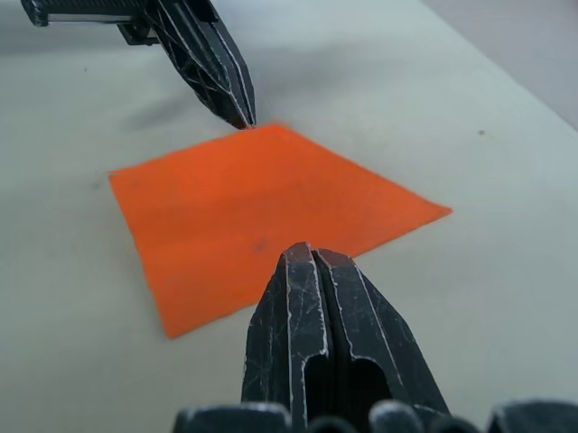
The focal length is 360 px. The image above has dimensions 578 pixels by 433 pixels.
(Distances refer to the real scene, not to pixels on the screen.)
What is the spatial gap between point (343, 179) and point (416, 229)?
0.147 feet

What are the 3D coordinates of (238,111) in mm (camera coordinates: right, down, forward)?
(-24, -48, 167)

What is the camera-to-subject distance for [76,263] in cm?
15.2

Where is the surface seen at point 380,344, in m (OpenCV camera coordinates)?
(0.016, 0.023, 0.061)

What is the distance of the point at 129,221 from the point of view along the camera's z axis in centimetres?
16.2

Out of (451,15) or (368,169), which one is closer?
(368,169)

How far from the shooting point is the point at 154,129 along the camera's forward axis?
200 mm

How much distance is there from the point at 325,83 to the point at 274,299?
0.625ft

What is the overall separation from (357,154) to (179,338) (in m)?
0.130

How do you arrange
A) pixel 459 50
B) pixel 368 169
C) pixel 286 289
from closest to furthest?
pixel 286 289
pixel 368 169
pixel 459 50

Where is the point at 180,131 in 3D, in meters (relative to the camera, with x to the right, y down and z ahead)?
(-0.062, -0.047, 0.200)

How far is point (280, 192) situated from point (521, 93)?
19.3 centimetres

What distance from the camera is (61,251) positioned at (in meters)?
0.155

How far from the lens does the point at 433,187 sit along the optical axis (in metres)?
0.188

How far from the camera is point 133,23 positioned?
167mm

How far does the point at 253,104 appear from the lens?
0.555 ft

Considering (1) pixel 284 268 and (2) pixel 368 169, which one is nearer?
(1) pixel 284 268

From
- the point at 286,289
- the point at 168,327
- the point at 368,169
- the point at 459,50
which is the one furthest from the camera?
the point at 459,50

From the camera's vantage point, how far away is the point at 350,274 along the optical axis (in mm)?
75

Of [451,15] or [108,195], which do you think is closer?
[108,195]

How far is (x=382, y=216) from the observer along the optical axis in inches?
6.88

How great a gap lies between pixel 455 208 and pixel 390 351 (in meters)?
0.141

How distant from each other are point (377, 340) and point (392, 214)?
123 mm
